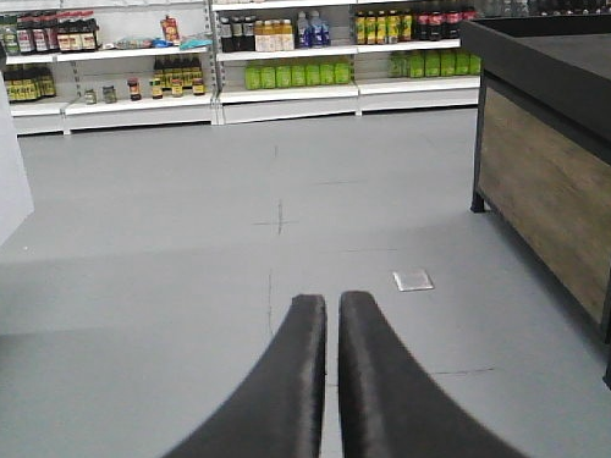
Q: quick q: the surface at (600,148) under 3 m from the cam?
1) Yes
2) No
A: 1)
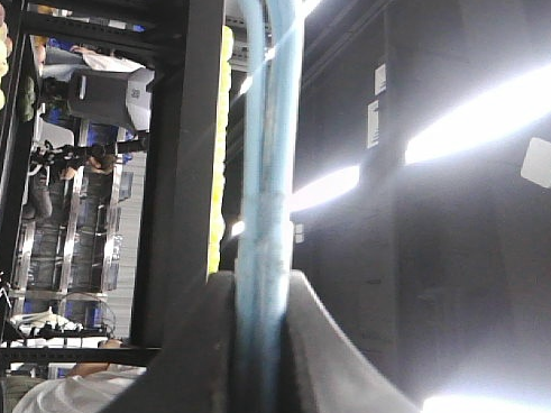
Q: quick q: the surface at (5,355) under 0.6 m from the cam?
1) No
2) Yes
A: 1)
